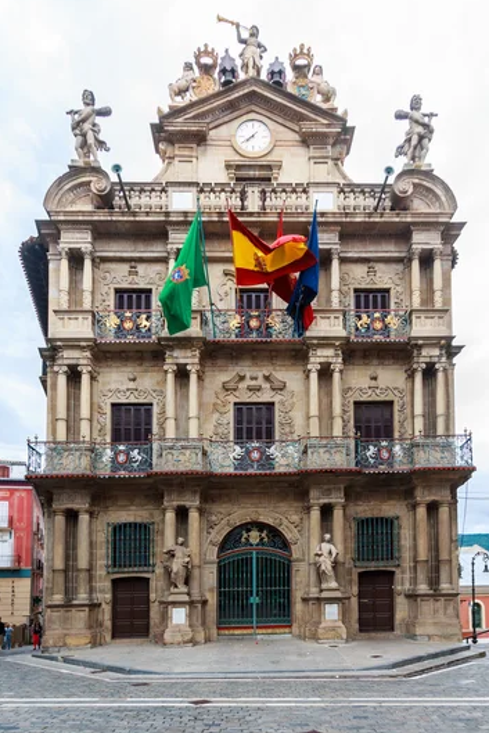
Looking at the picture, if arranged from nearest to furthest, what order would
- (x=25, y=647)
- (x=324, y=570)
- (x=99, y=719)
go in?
(x=99, y=719), (x=324, y=570), (x=25, y=647)

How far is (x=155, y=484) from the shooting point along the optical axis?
1058 inches

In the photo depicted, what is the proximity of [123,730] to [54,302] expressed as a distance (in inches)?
661

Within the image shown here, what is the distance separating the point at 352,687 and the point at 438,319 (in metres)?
13.1

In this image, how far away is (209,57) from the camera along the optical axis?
101ft

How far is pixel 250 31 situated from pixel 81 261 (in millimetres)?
10341

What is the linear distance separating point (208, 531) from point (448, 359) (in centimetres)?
925

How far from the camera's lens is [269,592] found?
2726 centimetres

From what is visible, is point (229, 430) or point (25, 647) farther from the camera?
point (25, 647)

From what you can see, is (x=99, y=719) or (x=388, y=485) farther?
(x=388, y=485)

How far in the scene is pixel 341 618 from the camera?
25881 mm

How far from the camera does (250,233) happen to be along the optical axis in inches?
981

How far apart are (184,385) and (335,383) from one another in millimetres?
4697

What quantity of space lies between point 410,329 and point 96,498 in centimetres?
1108

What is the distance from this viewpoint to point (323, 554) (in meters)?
25.9

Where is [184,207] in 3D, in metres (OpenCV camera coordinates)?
(-1.92, -5.13, 28.53)

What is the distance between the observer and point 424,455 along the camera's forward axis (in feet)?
87.7

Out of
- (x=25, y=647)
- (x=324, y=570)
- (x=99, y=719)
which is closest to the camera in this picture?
(x=99, y=719)

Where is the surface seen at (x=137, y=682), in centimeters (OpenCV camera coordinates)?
(-232, 686, 1943)

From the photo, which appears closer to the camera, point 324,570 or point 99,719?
point 99,719

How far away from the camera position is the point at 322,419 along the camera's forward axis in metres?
27.8

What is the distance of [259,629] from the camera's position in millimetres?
27009

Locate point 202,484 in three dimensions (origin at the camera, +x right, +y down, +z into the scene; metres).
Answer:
(-1.24, 3.52, 26.66)
